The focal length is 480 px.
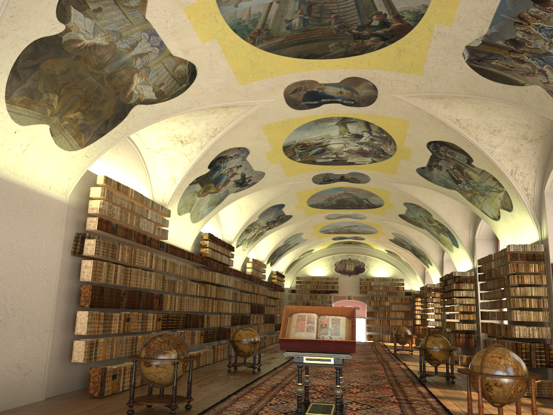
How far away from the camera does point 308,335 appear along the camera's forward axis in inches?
310

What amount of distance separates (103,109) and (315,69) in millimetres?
4881

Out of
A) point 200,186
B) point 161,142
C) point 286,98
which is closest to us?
point 286,98

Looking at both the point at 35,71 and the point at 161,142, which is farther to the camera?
the point at 161,142

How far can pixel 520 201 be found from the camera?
13.3 m

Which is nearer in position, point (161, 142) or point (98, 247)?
point (98, 247)

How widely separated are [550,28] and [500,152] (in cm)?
545

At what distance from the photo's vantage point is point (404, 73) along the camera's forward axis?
36.0 feet

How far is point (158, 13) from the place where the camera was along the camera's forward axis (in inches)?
333

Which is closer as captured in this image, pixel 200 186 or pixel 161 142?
pixel 161 142

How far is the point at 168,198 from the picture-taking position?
14.8 metres

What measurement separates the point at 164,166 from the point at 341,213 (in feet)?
47.5

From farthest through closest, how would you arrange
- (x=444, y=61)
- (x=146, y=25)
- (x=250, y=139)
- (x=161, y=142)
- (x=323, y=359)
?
(x=250, y=139)
(x=161, y=142)
(x=444, y=61)
(x=146, y=25)
(x=323, y=359)

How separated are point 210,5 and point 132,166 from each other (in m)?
6.15

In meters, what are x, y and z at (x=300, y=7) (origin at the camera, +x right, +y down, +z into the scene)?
(0.45, -3.94, 9.03)

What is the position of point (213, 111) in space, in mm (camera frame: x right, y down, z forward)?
(-1660, -2796, 12635)

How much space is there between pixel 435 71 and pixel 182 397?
27.9 feet

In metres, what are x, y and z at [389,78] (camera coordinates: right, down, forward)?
(2.67, -3.28, 11.35)

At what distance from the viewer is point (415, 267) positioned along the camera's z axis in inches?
1411

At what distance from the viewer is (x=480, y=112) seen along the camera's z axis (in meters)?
12.0

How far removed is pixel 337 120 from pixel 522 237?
6.51 metres

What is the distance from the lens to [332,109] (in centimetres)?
1348

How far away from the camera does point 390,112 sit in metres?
13.1
